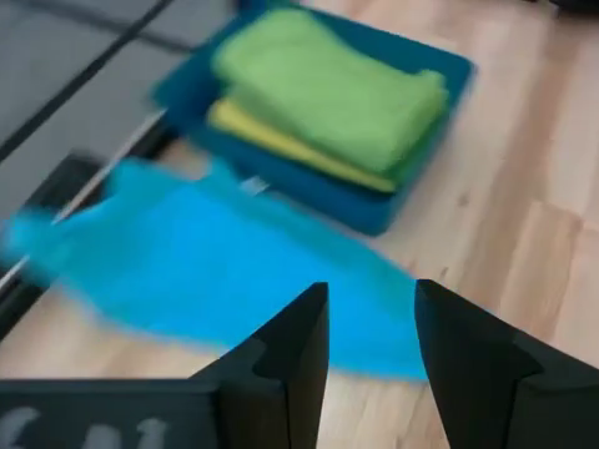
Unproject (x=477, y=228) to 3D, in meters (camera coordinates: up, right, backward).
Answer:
(-0.004, 0.158, -0.346)

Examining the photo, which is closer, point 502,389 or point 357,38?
point 502,389

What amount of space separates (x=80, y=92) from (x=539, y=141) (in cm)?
184.3

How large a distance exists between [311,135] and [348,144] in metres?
0.04

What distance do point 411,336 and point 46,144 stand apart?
173.7cm

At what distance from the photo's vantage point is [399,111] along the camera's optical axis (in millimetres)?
330

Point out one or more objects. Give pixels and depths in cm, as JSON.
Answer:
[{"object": "folded yellow towel", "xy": [292, 142], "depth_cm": 39.2}, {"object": "folded green towel", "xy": [332, 91], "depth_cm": 36.1}]

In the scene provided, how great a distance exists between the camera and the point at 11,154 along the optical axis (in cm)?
162.7

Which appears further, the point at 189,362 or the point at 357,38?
the point at 357,38

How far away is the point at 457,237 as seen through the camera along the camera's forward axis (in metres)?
0.34

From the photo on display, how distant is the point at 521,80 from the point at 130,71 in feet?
5.69

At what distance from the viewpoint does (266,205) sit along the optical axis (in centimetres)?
37.4

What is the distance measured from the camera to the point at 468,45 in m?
0.46

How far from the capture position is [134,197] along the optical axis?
0.38 meters

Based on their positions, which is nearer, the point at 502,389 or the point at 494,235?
the point at 502,389

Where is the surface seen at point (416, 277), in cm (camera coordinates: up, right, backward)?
(-4.5, 9.8, -33.2)

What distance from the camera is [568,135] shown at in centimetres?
38.2

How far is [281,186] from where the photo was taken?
372mm
